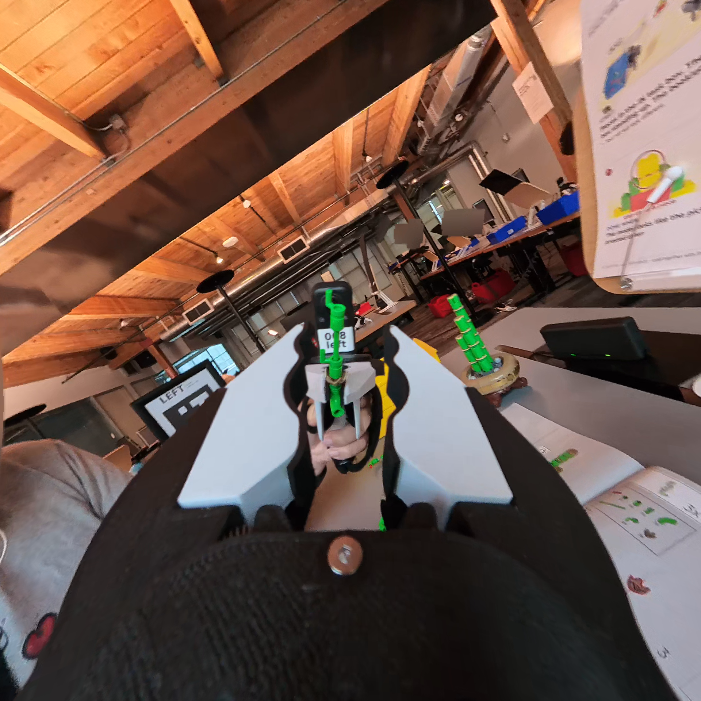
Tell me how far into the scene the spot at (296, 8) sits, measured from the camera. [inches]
99.2
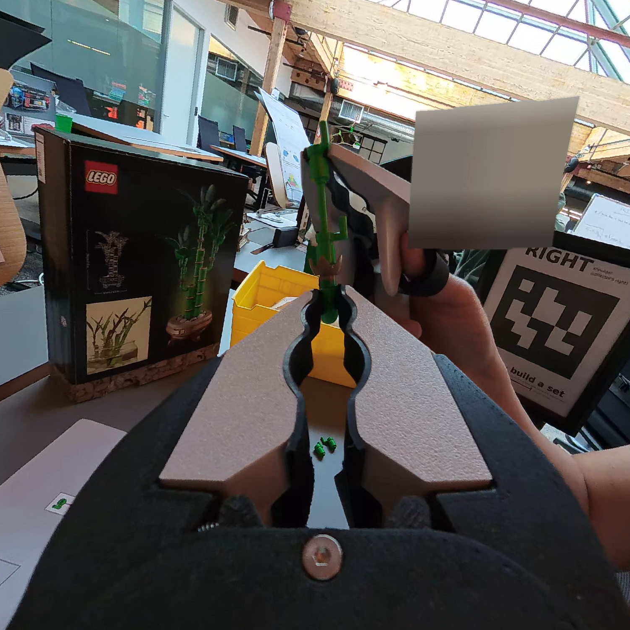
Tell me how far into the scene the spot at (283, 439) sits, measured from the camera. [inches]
2.8
